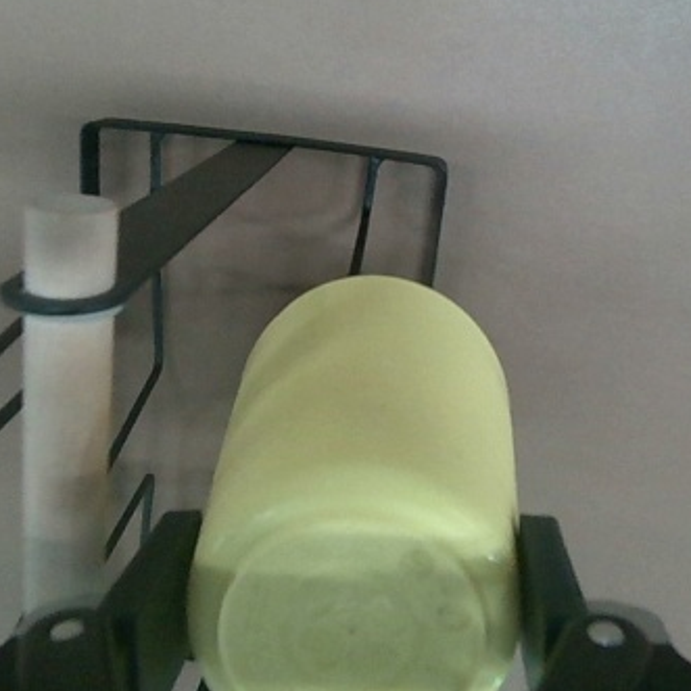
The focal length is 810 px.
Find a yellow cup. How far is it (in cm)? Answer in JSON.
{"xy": [355, 612], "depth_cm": 13.0}
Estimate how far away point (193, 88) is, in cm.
28.9
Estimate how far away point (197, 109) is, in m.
0.291
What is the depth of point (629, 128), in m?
0.289
